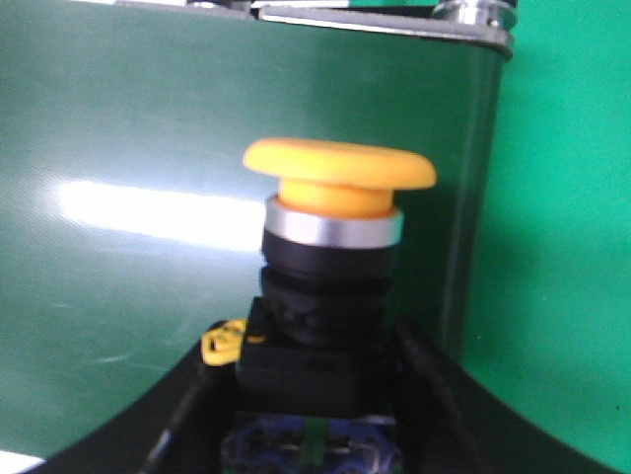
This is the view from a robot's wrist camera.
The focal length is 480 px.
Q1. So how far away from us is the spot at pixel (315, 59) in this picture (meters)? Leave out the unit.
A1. 0.149

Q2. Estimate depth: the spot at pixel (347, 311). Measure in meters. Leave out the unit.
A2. 0.094

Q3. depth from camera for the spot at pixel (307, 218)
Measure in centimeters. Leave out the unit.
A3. 9.2

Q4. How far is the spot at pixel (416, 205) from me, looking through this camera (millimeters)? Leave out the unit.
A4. 144

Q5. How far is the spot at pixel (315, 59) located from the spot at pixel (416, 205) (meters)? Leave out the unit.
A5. 0.055

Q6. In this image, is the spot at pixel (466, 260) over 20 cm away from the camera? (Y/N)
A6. N

